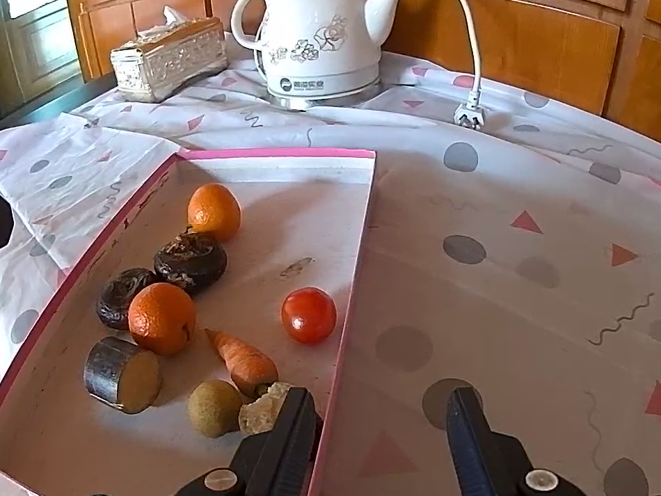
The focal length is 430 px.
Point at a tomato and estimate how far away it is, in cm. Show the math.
Position in the image: (309, 315)
Edges: (296, 290), (321, 340)
Span in the image = √((321 - 296)² + (340 - 290)²) = 56 px
Real span ≈ 3.0 cm
Depth = focal length × real span / span in the image = 430 × 3.0 / 56 = 23.0 cm
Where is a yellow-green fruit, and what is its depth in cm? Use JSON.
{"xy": [216, 403], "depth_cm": 17.7}
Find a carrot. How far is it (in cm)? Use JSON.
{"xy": [251, 369], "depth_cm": 19.4}
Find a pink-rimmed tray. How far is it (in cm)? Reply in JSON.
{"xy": [42, 431], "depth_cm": 17.6}
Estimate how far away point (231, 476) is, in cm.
7.6
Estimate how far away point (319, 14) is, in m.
0.407
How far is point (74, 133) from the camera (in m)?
0.494
